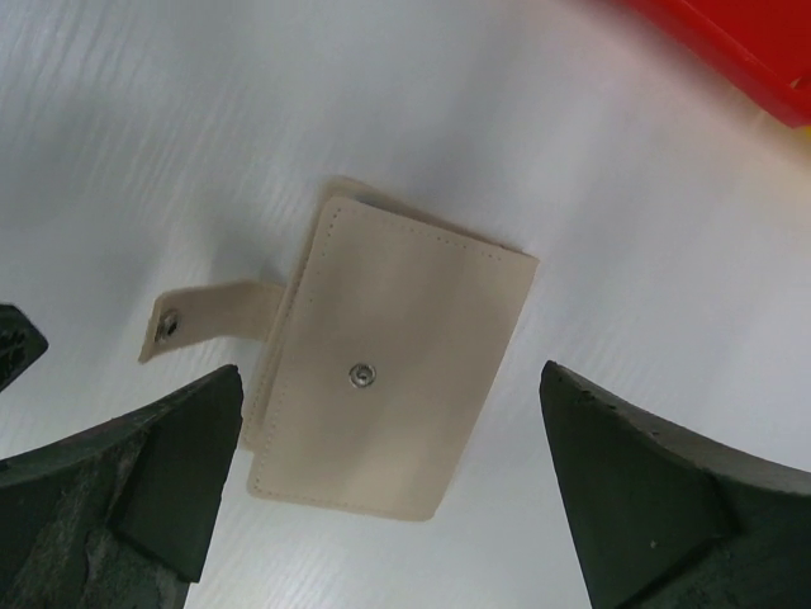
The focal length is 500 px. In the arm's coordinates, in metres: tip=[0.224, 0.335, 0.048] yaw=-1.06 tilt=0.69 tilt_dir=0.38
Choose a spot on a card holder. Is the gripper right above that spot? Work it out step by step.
Card holder: pixel (387, 333)
Where the gripper would land: (386, 353)
Error right in the image: about 0.000 m
Error up in the image: about 0.008 m
Image right, in the arm's axes = (cos(yaw), sin(yaw)) = (cos(-1.06), sin(-1.06)) = (0.489, -0.872)
Image up, in the arm's axes = (-sin(yaw), cos(yaw)) = (0.872, 0.489)
Move = error right * image right + error up * image up = 0.000 * (0.489, -0.872) + 0.008 * (0.872, 0.489) = (0.007, 0.004) m
Goal = tip + move = (0.224, 0.335) + (0.007, 0.004) = (0.231, 0.339) m
Length of the move = sqrt(0.007^2 + 0.004^2) = 0.008 m
Lined up (within 0.02 m)? 0.008 < 0.02, so yes
